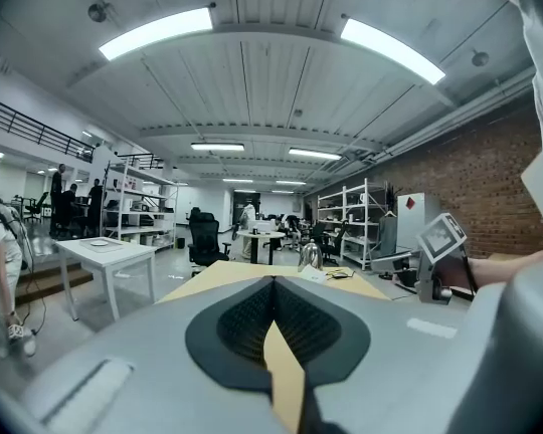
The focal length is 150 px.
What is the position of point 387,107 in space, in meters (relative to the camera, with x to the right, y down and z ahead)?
(1.850, -1.679, 1.678)

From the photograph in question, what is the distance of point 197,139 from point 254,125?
4.985 ft

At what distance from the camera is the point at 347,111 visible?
77.53 inches

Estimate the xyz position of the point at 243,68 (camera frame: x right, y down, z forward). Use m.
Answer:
(-0.334, -1.782, 1.321)

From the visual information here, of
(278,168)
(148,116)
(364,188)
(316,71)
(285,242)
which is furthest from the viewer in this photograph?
(285,242)

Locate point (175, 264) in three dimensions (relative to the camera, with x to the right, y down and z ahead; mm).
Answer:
(-1948, 1006, 2742)

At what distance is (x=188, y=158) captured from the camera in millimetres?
4206

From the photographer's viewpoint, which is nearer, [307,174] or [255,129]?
[255,129]

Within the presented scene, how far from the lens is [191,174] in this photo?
15.744 ft

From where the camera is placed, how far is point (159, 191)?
3.796m

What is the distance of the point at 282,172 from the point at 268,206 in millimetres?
1333

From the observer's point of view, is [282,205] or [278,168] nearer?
[278,168]

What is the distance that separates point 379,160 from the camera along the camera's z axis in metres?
2.880

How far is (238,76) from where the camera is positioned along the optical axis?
1448 mm

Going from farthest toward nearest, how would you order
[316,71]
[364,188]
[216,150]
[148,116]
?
1. [216,150]
2. [364,188]
3. [148,116]
4. [316,71]

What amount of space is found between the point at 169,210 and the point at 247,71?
3.727 m

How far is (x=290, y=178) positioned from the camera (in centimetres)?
506.5

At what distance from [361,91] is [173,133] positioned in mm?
3465

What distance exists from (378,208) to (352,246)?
1.446m

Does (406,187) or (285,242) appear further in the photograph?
(285,242)

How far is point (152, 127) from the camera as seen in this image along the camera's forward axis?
241.4 centimetres

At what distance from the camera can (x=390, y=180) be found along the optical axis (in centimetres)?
278.2

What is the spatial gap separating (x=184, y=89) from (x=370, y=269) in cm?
467.7
